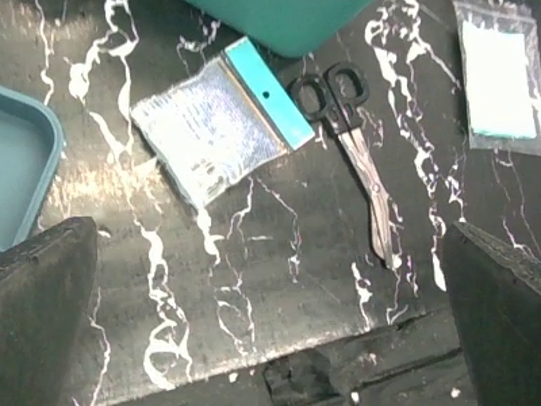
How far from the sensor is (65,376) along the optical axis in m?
0.135

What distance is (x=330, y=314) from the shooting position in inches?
14.90

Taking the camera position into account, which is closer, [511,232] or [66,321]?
[66,321]

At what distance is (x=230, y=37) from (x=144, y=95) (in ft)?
0.242

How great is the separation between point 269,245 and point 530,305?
0.899ft

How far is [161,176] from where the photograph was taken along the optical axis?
0.352m

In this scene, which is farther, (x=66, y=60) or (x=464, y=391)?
(x=464, y=391)

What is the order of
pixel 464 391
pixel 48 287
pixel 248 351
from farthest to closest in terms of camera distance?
pixel 464 391 → pixel 248 351 → pixel 48 287

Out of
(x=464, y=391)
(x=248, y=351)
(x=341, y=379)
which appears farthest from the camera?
(x=464, y=391)

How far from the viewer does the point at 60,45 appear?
342 mm

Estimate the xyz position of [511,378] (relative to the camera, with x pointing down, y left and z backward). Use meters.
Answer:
(0.032, -0.045, -0.110)

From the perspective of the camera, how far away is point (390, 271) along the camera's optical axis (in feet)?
1.313

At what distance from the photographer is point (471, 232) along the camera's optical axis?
135 mm

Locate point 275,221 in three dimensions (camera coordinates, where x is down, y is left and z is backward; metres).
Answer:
(0.011, -0.003, -0.375)

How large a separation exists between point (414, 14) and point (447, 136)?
0.100 metres

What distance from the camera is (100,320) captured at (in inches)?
12.86

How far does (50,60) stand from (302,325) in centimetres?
22.0

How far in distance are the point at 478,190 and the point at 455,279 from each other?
0.319 meters

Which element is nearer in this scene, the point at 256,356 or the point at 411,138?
the point at 256,356

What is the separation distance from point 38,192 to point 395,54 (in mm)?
274

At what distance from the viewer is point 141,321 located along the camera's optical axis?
0.335m

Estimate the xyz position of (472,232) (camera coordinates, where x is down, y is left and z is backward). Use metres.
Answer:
(0.007, -0.047, -0.135)

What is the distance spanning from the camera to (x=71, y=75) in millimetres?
342
